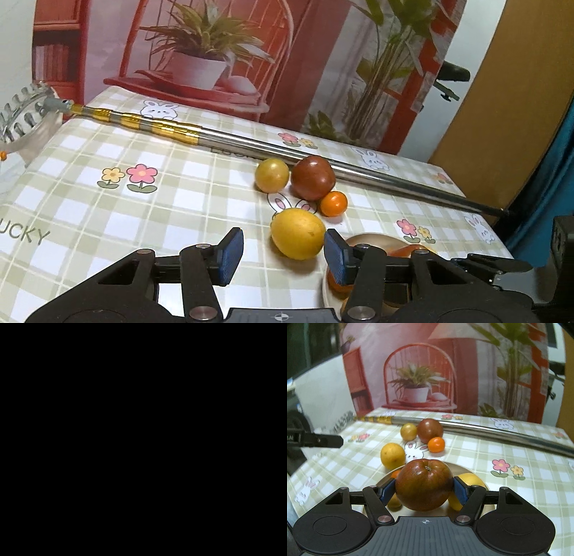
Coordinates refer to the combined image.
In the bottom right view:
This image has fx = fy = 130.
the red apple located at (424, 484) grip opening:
6 centimetres
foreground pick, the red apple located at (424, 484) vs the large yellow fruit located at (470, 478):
The red apple
